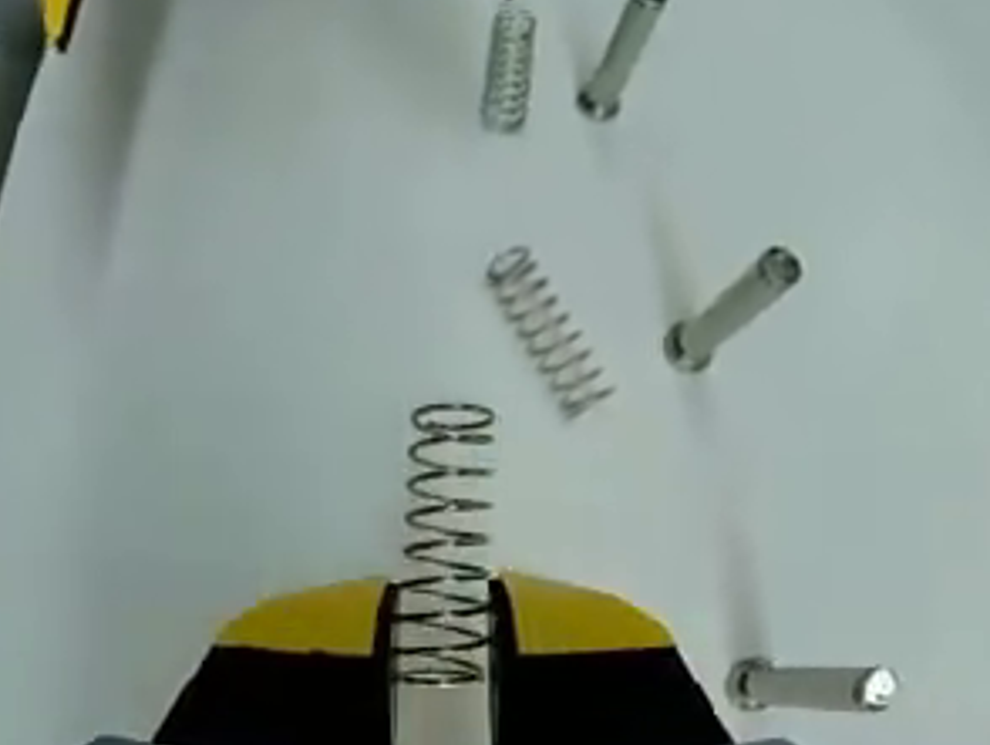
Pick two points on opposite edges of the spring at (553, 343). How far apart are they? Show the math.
Physical span: about 5.3 cm
Opposite edges: (502, 255), (591, 406)
Apparent span = sqrt((591 - 502)^2 + (406 - 255)^2) = 175 px
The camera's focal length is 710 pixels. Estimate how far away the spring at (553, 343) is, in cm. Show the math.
Distance from the camera = focal length * physical span / apparent span = 710 * 5.3 / 175 = 21.5 cm
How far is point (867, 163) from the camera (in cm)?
26.6
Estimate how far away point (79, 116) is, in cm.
22.8
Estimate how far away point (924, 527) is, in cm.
19.2
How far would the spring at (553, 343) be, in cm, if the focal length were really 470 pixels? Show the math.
Distance from the camera = focal length * physical span / apparent span = 470 * 5.3 / 175 = 14.2 cm
